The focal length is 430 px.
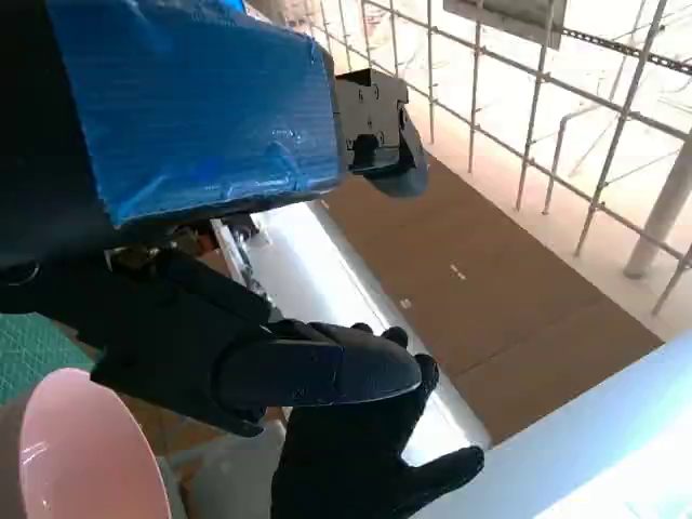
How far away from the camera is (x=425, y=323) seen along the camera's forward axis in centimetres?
208.3

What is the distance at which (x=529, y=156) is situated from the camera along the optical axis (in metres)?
2.99

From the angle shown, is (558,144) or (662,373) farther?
(558,144)

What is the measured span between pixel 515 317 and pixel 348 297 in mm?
1021

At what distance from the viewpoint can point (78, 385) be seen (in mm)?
349

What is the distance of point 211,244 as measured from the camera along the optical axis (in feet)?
9.49

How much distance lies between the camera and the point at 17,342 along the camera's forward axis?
456mm

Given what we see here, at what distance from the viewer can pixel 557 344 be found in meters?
1.87

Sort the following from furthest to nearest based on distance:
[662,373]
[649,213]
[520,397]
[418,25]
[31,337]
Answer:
[418,25] > [649,213] > [520,397] > [662,373] > [31,337]

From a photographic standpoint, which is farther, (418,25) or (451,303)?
(418,25)

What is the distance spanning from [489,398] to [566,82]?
200.8 centimetres

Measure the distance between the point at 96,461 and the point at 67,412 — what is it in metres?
0.06

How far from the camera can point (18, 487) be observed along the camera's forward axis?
0.809ft

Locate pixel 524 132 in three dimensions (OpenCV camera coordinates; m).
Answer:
(1.287, -0.927, 3.012)

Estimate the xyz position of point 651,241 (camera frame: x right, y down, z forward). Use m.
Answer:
(1.644, -0.110, 2.250)

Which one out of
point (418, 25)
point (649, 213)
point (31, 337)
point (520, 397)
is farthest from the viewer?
point (418, 25)

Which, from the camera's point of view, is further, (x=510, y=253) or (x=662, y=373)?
(x=510, y=253)

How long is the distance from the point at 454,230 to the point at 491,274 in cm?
38.1

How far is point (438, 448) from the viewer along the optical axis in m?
1.77

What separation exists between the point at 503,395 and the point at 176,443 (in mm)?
1291

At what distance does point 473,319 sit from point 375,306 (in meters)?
0.57

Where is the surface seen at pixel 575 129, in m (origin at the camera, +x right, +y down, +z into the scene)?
(1.479, -0.852, 2.692)

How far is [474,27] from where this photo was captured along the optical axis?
303.4 centimetres
